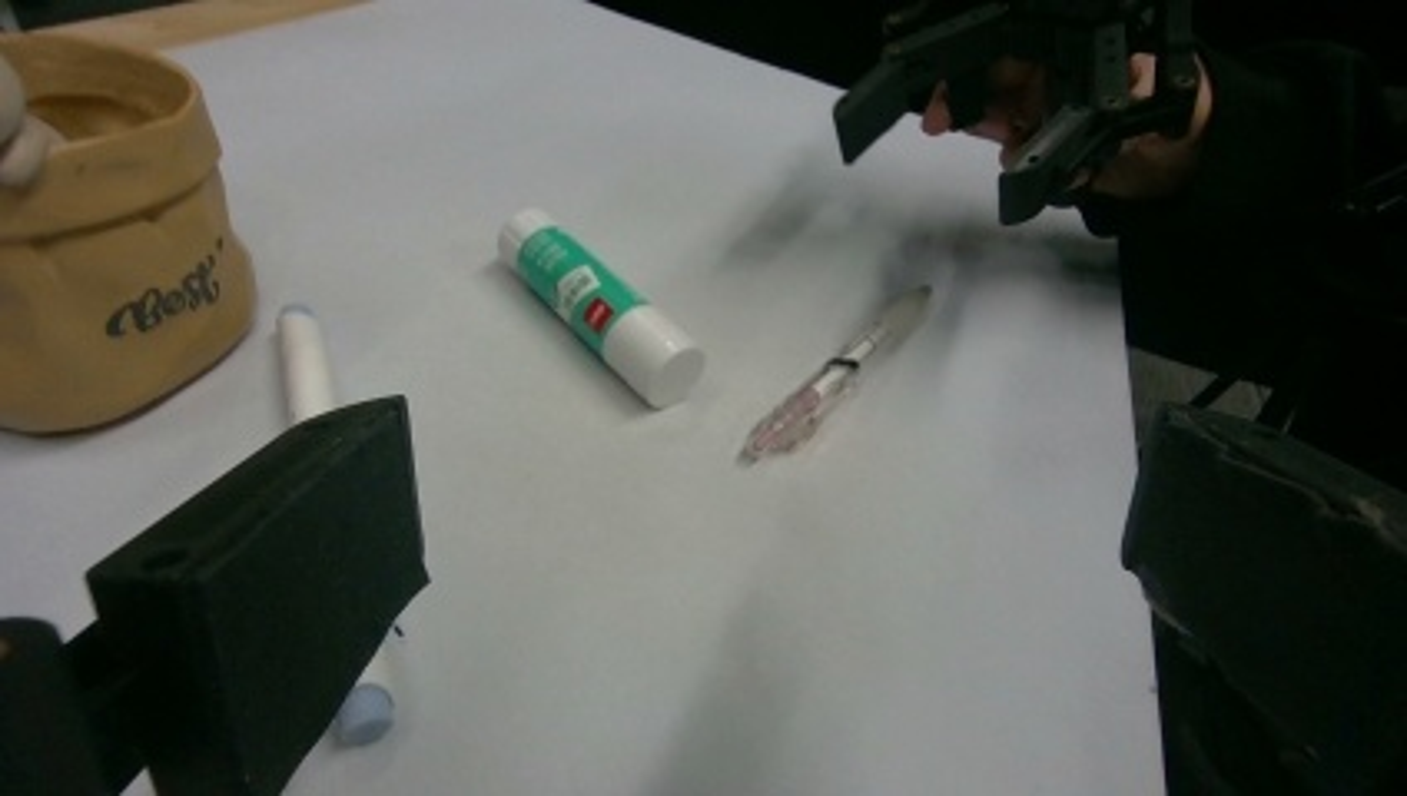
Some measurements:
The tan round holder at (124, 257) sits 0.18 metres from the camera.
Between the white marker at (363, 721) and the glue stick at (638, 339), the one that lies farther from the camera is the glue stick.
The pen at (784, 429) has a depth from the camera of 0.25 metres.
